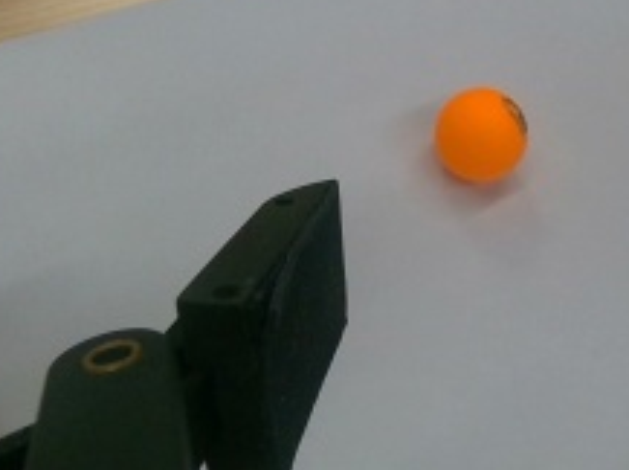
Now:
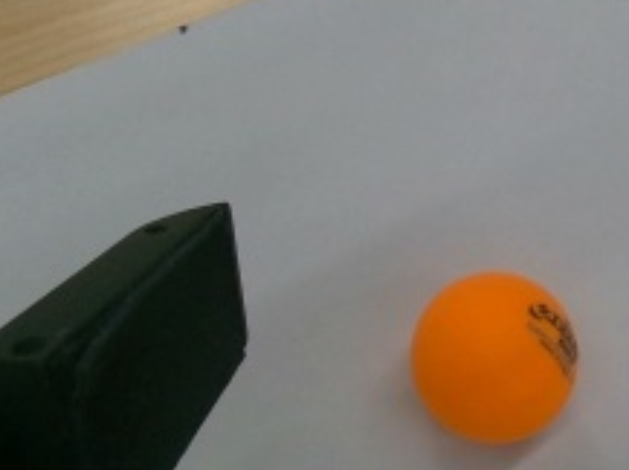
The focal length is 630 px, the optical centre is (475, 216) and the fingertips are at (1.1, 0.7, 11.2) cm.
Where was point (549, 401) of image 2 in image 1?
[513, 148]
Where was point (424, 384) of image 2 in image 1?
[441, 146]
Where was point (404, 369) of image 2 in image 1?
[429, 146]
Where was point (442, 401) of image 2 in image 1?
[450, 157]
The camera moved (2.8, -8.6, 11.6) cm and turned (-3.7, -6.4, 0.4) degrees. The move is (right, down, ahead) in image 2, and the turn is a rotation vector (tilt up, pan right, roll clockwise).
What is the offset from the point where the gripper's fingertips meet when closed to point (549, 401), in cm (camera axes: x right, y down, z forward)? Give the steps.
Match in image 1: (513, 148)
Lens distortion: small
With the camera's turn undone = (513, 148) rotated by (3.7, 6.4, -0.4) degrees = (584, 105)
Disparity in y = 105 - 401 = -296 px
Pixels from centre = 105 - 216 = -111 px
Depth = (focal length * move down - pixels from centre * move ahead) / disparity = (630 * (-8.6) - (-111) * 11.6) / (-296) = (-5418 - (-1287.6)) / (-296) = -4130.4 / (-296) = 14.0 cm
Right of the camera = (x - centre x) * depth / focal length = (549 - 475) * 14.0 / 630 = 1.6 cm
Down from the camera = (y - centre y) * depth / focal length = (401 - 216) * 14.0 / 630 = 4.1 cm
Offset = (right, down, depth) - fingertips = (1.6, 4.1, 14.0) - (1.1, 0.7, 11.2) = (0.5, 3.4, 2.8) cm
Between the fingers? no
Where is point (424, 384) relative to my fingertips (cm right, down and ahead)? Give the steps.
Match in image 1: (441, 146)
Lens distortion: small
With the camera's turn undone = (441, 146) rotated by (3.7, 6.4, -0.4) degrees = (511, 104)
Disparity in y = 104 - 384 = -280 px
Pixels from centre = 104 - 216 = -112 px
Depth = (focal length * move down - pixels from centre * move ahead) / disparity = (630 * (-8.6) - (-112) * 11.6) / (-280) = (-5418 - (-1299.2)) / (-280) = -4118.8 / (-280) = 14.7 cm
Right of the camera = (x - centre x) * depth / focal length = (424 - 475) * 14.7 / 630 = -1.2 cm
Down from the camera = (y - centre y) * depth / focal length = (384 - 216) * 14.7 / 630 = 3.9 cm
Offset = (right, down, depth) - fingertips = (-1.2, 3.9, 14.7) - (1.1, 0.7, 11.2) = (-2.3, 3.2, 3.5) cm
Between the fingers? no
